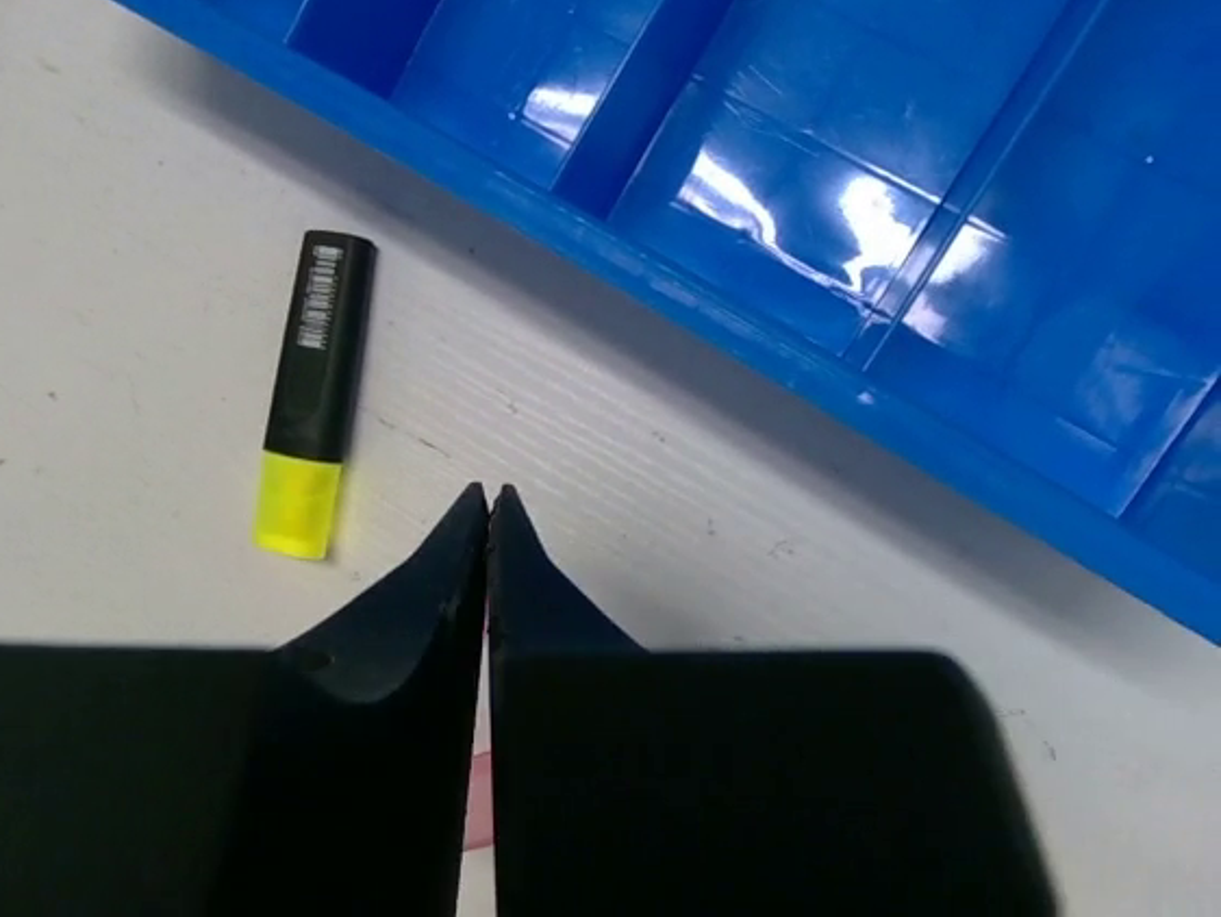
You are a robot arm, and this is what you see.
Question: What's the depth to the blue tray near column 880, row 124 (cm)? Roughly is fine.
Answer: It's about 23 centimetres away.

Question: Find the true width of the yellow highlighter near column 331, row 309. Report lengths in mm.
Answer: 26 millimetres wide.

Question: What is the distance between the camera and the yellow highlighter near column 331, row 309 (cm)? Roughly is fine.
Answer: Looks like 27 centimetres.

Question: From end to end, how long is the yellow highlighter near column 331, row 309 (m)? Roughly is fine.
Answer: It's about 0.10 metres long.

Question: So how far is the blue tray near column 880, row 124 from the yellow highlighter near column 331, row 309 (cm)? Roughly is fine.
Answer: Around 17 centimetres, point to point.

